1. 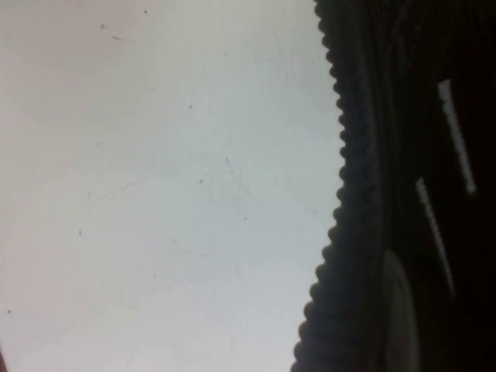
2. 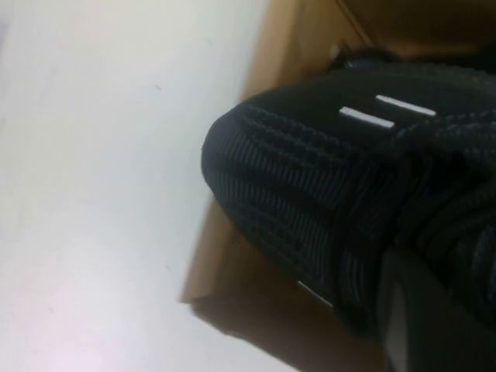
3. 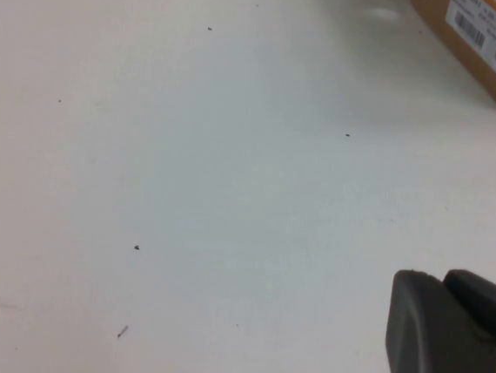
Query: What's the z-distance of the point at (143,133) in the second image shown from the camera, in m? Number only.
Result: 0.512
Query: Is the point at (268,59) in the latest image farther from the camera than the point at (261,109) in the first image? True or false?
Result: true
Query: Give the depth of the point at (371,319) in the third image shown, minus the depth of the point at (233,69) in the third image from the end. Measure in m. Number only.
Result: -0.094
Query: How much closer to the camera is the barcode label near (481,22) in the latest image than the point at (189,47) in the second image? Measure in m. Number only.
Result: 0.068
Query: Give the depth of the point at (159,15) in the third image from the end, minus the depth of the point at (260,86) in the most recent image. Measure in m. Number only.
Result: -0.070
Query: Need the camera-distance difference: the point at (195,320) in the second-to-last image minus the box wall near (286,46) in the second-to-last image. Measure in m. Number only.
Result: 0.154
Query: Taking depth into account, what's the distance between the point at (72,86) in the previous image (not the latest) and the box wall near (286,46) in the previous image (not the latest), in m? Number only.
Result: 0.420
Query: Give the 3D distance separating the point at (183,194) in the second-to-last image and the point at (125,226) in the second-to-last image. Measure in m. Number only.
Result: 0.086
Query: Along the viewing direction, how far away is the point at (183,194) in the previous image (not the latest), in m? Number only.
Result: 0.458
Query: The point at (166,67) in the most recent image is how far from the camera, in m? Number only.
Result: 0.417
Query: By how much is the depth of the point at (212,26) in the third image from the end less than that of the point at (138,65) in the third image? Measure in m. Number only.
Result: 0.073
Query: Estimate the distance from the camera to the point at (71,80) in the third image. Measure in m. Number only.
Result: 0.392
